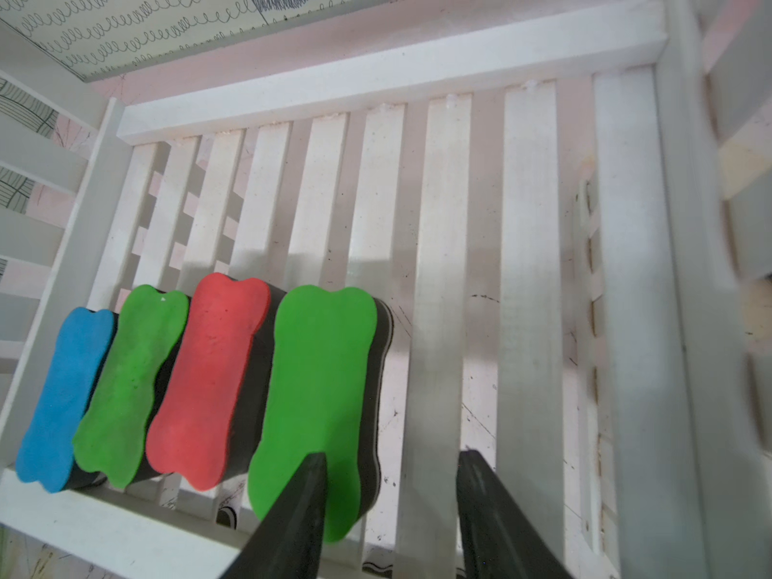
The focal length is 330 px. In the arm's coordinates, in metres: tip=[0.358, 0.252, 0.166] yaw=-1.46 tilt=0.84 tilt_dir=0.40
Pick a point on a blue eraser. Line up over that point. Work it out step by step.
Blue eraser: pixel (46, 464)
Where the gripper would land: (404, 460)
Gap right in the picture ≈ -0.150 m
Gap up in the picture ≈ -0.006 m
Picture right, in the arm's axes = (cos(yaw), sin(yaw)) = (cos(-1.46), sin(-1.46)) = (0.111, -0.994)
Picture up, in the arm's axes = (-sin(yaw), cos(yaw)) = (0.994, 0.111)
Move = gap right * picture right + gap up * picture up = -0.150 * (0.111, -0.994) + (-0.006) * (0.994, 0.111) = (-0.023, 0.148) m
Goal = tip + move = (0.358, 0.252) + (-0.023, 0.148) = (0.335, 0.400) m
Length of the move = sqrt((-0.023)^2 + 0.148^2) = 0.150 m
Lined up before moving (within 0.02 m)? 0.150 >= 0.02, so no
